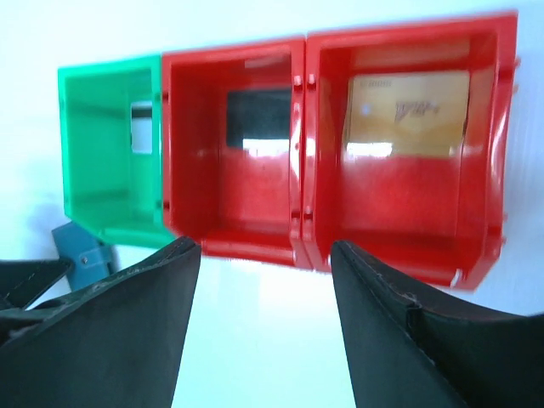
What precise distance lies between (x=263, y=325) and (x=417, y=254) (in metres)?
0.174

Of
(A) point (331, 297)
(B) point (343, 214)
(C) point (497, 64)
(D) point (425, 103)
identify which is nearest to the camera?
(C) point (497, 64)

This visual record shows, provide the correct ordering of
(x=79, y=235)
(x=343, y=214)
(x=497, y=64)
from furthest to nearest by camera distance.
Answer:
(x=79, y=235) → (x=343, y=214) → (x=497, y=64)

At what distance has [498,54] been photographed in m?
0.184

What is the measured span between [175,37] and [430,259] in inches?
12.82

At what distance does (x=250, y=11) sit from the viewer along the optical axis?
1.034 ft

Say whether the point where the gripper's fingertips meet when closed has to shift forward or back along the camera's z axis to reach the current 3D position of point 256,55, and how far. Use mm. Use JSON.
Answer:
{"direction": "forward", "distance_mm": 78}

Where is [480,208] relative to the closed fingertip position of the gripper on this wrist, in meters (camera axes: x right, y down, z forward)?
(0.137, -0.018, 0.063)

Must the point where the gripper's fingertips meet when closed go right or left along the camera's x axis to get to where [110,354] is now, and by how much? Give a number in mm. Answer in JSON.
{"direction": "left", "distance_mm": 31}

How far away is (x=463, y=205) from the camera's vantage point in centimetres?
24.8

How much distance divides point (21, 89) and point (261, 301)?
425 mm

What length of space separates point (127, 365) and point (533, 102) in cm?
31.8

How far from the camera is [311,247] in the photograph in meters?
0.240

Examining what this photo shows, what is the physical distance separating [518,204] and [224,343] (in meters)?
0.311

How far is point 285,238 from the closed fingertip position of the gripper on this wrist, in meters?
0.154

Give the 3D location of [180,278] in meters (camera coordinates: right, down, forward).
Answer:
(-0.033, 0.025, 0.117)

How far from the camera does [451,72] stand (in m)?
0.250

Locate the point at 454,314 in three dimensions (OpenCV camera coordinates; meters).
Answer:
(0.035, 0.021, 0.064)

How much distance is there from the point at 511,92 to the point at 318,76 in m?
0.111

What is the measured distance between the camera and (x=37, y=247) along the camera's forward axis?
45.0 centimetres

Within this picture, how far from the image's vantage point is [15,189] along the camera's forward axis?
1.492 feet

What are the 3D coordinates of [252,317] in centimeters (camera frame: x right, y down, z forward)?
(-2.2, 11.6, 35.0)

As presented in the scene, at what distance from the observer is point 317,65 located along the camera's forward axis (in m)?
0.214

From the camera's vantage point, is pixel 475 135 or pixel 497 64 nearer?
pixel 497 64

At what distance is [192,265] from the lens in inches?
5.29

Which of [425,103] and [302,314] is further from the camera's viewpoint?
[302,314]

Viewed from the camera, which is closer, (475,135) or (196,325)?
(475,135)
